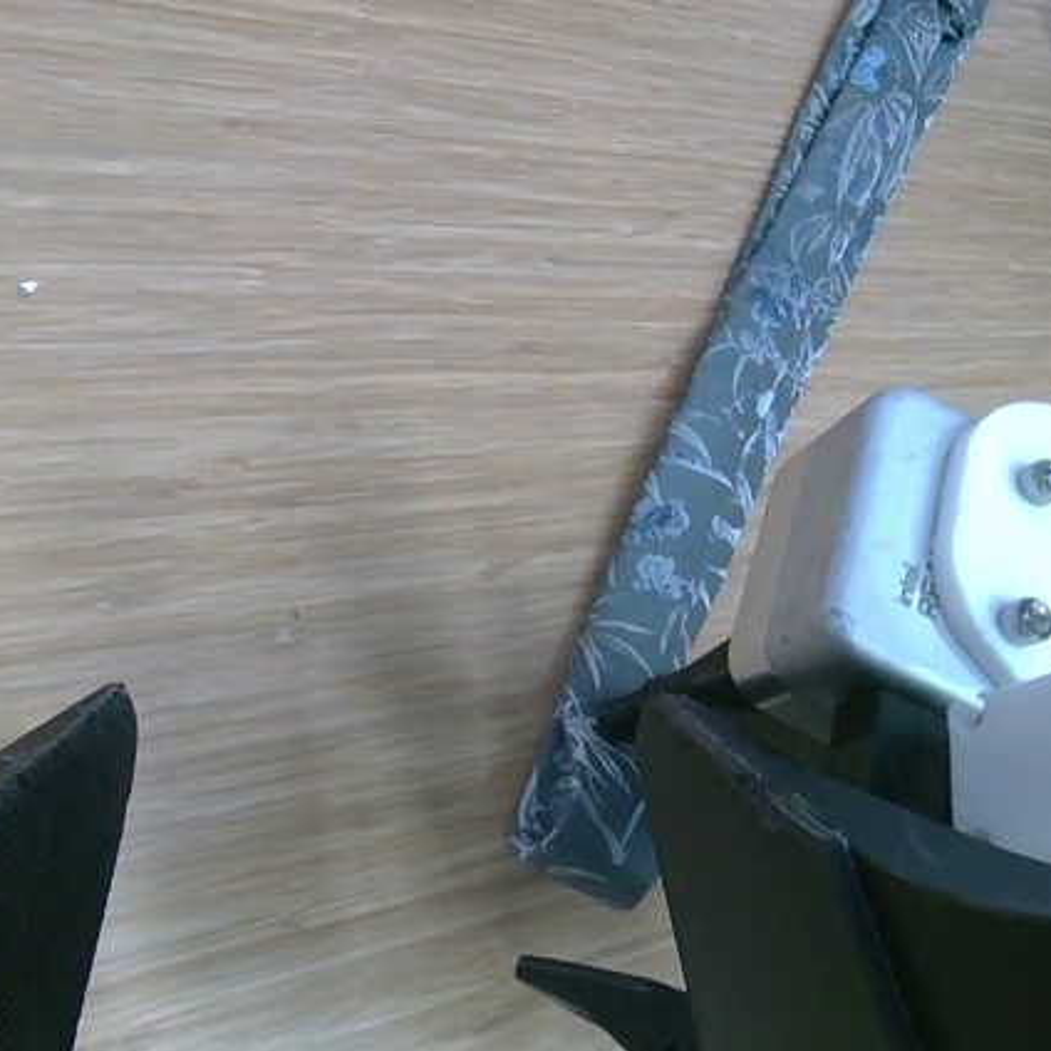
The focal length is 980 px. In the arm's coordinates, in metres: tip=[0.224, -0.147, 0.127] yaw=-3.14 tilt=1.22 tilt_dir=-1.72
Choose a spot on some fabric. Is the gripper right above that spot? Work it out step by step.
Fabric: at (896, 50)
Where the gripper would land: (229, 801)
Offset right in the image ≈ 0.272 m
Offset up in the image ≈ 0.337 m
Image right, in the arm's axes = (cos(yaw), sin(yaw)) = (cos(-3.14), sin(-3.14)) = (-1.000, -0.002)
Image up, in the arm's axes = (-sin(yaw), cos(yaw)) = (0.002, -1.000)
Move = offset right × image right + offset up × image up = 0.272 × (-1.000, -0.002) + 0.337 × (0.002, -1.000) = (-0.271, -0.338) m
Goal = tip + move = (0.224, -0.147) + (-0.271, -0.338) = (-0.047, -0.485) m
Length of the move = √((-0.271)² + (-0.338)²) = 0.433 m
Lined up (within 0.02 m)? 0.433 ≥ 0.02, so no
